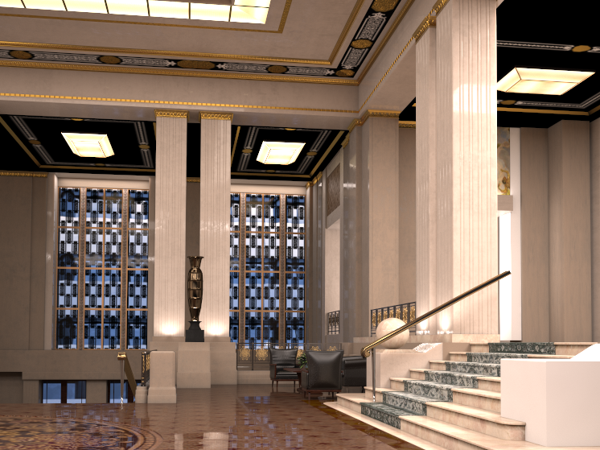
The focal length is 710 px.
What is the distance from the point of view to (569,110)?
17486mm

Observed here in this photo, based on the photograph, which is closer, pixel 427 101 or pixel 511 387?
pixel 511 387

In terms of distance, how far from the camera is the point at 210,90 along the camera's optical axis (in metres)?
17.0

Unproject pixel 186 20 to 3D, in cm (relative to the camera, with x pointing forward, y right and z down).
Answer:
(1461, -224, -400)

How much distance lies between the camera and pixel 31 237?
22463 millimetres

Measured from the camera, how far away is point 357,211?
1724 cm

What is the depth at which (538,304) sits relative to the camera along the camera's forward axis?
1756 cm

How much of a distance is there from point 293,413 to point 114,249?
50.7ft

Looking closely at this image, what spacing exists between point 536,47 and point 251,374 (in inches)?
353

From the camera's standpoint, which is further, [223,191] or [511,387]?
[223,191]

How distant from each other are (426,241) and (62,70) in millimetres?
9593

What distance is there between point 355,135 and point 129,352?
10090 mm

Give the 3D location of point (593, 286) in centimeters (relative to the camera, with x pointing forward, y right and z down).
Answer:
(1716, 705, 150)

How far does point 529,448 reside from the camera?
5254 millimetres

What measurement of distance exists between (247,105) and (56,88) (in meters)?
4.33

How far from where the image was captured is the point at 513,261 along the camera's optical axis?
17691 mm

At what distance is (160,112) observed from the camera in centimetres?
1687

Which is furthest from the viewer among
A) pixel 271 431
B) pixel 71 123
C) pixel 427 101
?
pixel 71 123

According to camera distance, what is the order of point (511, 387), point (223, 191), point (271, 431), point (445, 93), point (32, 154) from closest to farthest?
1. point (511, 387)
2. point (271, 431)
3. point (445, 93)
4. point (223, 191)
5. point (32, 154)

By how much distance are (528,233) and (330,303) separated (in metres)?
6.45

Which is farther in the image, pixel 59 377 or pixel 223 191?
pixel 59 377

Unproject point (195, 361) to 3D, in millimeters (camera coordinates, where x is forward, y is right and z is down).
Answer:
(14497, -2188, 2820)

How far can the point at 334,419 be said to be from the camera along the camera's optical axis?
28.0 ft
